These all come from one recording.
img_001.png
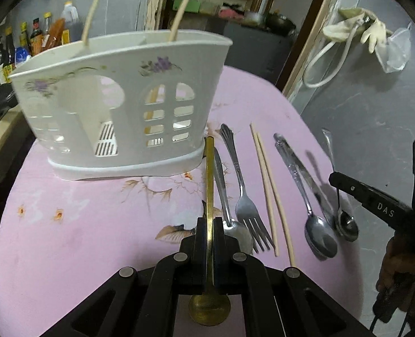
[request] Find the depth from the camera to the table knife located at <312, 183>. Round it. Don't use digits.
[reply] twenty-one centimetres
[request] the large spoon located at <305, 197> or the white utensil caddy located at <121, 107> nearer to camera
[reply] the white utensil caddy
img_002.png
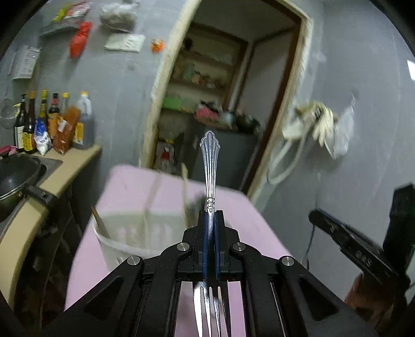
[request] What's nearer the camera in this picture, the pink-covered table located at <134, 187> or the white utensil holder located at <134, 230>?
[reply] the white utensil holder
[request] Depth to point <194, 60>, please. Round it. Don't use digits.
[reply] one hundred sixty-four centimetres
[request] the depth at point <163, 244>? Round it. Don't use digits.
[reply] twenty-four centimetres
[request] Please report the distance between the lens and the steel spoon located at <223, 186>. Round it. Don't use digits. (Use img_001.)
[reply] nineteen centimetres
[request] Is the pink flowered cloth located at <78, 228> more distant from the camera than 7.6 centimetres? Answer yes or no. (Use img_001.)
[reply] yes
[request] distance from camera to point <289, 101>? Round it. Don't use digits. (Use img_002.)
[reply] seventy-nine centimetres
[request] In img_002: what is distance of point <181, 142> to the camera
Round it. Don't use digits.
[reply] one hundred sixty-five centimetres
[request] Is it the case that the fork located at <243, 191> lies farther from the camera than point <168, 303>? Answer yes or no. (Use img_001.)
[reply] yes
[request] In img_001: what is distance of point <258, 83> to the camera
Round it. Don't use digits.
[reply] forty centimetres
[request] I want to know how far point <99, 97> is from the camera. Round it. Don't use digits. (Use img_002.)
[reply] fifty-three centimetres
